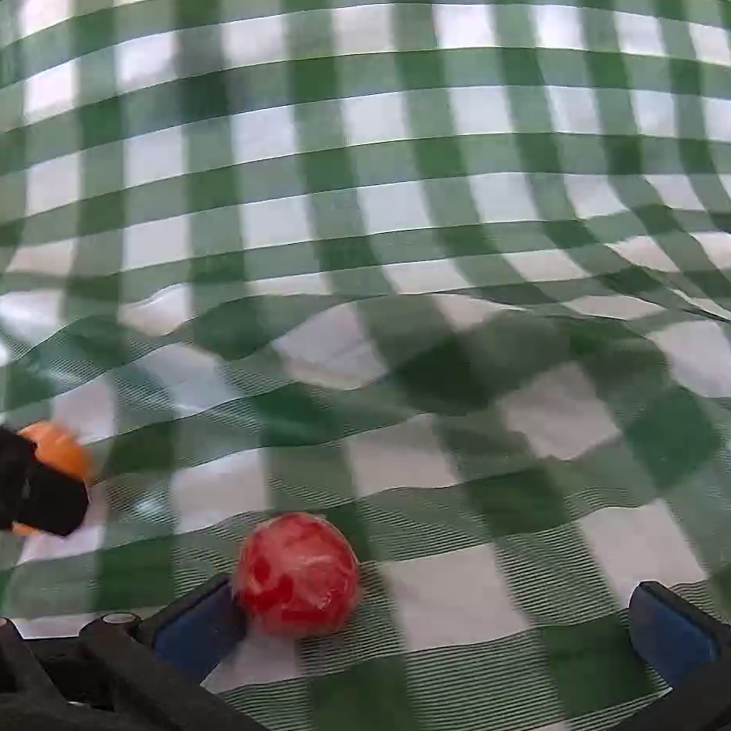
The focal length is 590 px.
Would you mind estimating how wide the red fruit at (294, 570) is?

3 centimetres.

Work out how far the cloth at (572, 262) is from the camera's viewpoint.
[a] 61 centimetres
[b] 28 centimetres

[b]

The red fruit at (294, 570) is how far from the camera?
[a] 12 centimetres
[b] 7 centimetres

[a]

